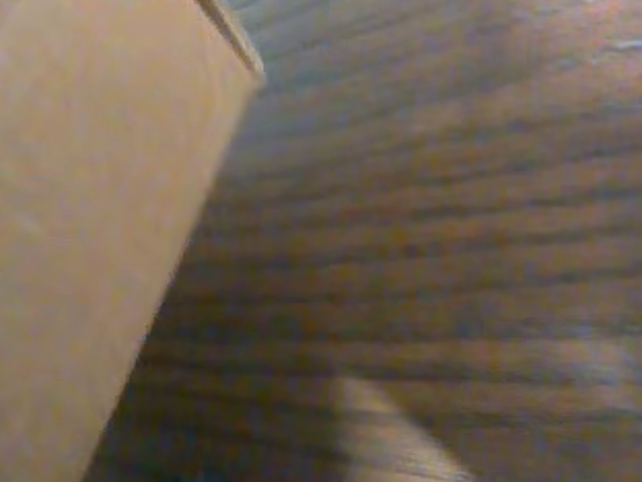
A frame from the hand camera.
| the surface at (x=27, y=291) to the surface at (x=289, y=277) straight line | 2.8 inches |
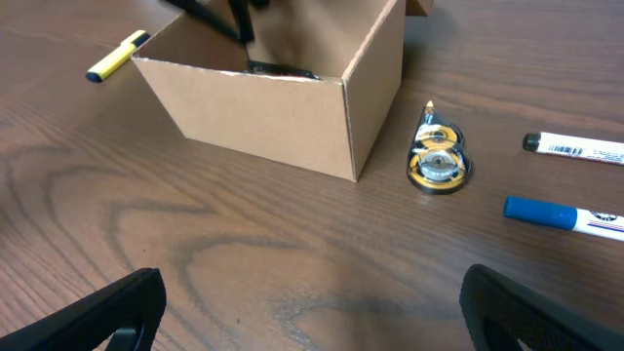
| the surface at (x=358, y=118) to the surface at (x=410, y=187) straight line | 2.9 inches |
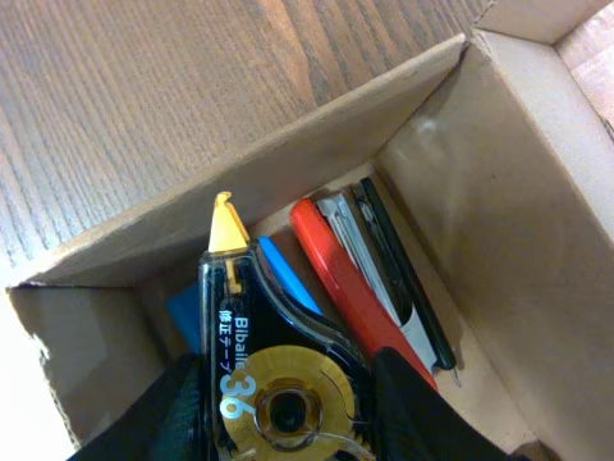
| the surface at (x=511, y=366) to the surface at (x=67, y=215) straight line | 8.5 inches |
